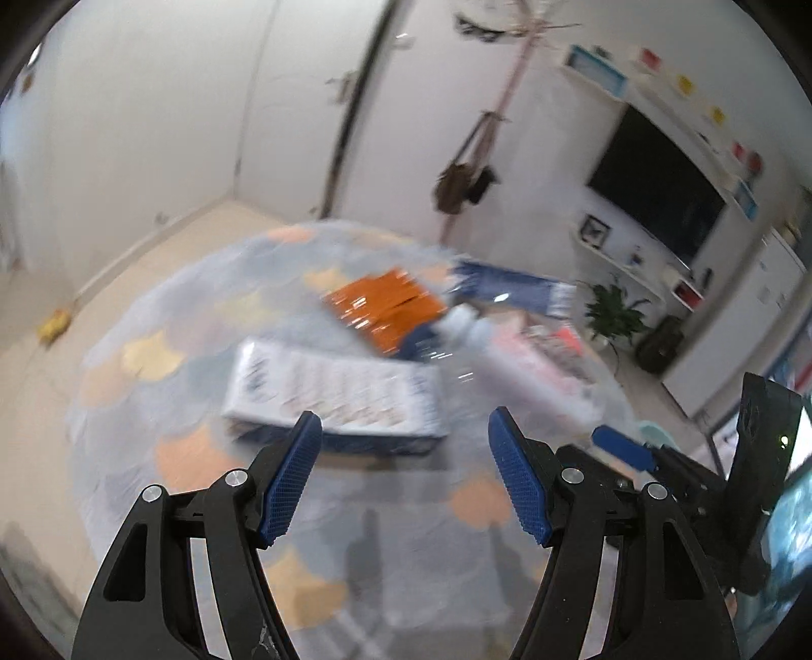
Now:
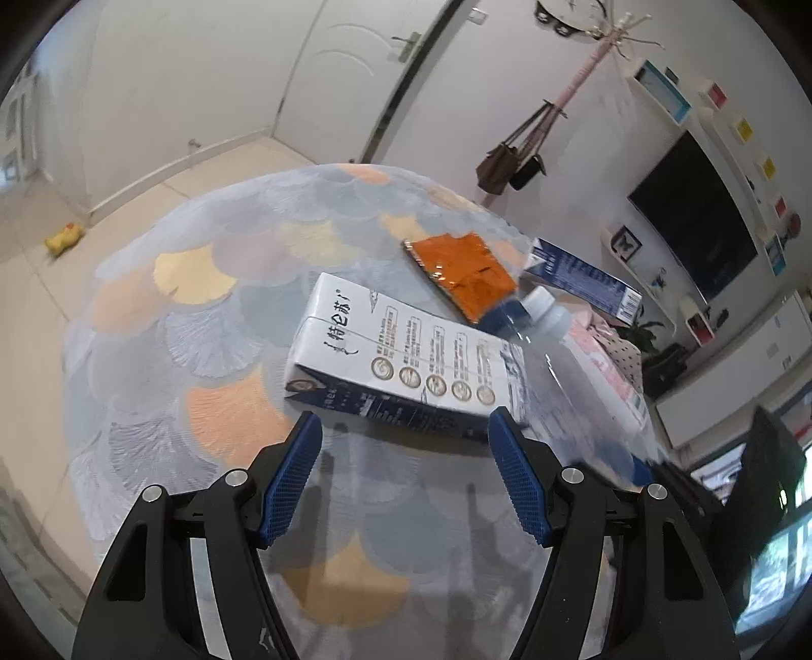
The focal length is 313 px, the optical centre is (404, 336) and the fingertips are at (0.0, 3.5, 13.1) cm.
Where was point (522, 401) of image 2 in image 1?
[433, 416]
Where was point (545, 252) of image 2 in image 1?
[468, 269]
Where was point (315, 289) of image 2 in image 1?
[239, 353]
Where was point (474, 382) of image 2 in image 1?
[379, 407]
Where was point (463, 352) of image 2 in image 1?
[368, 382]
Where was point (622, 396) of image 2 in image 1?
[566, 391]
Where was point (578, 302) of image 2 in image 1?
[508, 310]
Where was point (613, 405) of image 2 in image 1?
[555, 402]
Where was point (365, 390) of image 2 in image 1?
[285, 426]
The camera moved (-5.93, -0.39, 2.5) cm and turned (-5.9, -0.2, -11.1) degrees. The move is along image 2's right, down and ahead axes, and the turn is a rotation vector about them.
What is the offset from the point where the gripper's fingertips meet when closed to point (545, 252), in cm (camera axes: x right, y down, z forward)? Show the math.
In image 1: (468, 269)
Lens distortion: too large to triangulate
Depth ~ 27.0 cm
Right of the camera ~ 13.5 cm
Down from the camera ~ -8.1 cm
From the fingertips = (right, down, depth) - fingertips = (13.5, -8.1, 27.0) - (0.0, 3.5, 13.1) = (13.5, -11.6, 13.9) cm
Would the fingertips close on that exact spot? no
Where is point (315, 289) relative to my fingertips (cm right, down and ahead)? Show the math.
In image 1: (239, 353)
Lens distortion: too large to triangulate
Depth ~ 14.7 cm
Right of the camera ~ -4.4 cm
Down from the camera ~ -2.3 cm
From the fingertips = (right, down, depth) - fingertips = (-4.4, -2.3, 14.7) - (0.0, 3.5, 13.1) = (-4.4, -5.8, 1.6) cm
Would the fingertips close on that exact spot? no
